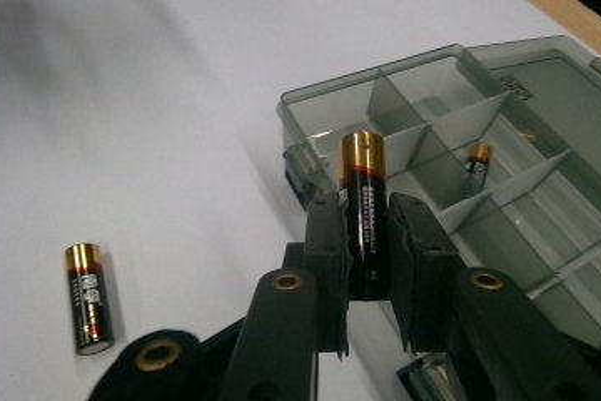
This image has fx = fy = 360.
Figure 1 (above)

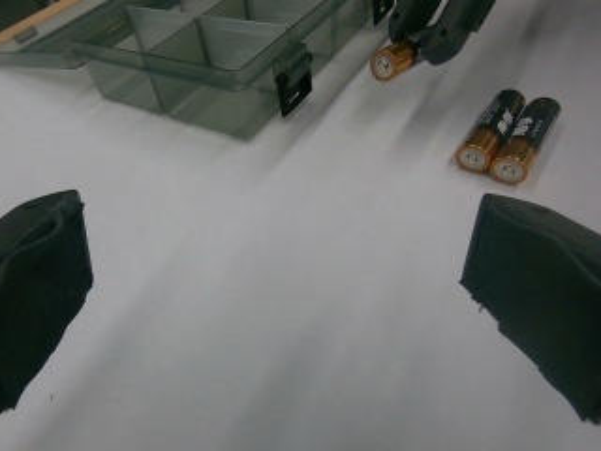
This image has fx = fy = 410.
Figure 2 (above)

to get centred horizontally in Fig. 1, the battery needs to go right.
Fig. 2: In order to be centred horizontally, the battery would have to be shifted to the left.
